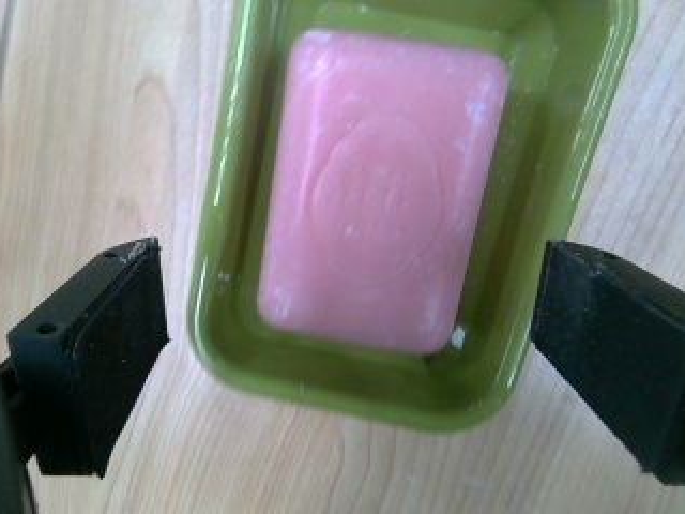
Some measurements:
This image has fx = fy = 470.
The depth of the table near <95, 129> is 15.2 cm.
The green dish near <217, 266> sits 12.6 cm from the camera.
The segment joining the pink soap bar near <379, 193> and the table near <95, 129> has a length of 10.5 cm.
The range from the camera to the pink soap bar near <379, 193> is 11.6 cm.
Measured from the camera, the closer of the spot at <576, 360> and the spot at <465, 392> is the spot at <576, 360>.
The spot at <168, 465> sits 17.8 cm from the camera.
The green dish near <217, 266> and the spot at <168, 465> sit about 10.1 cm from each other.
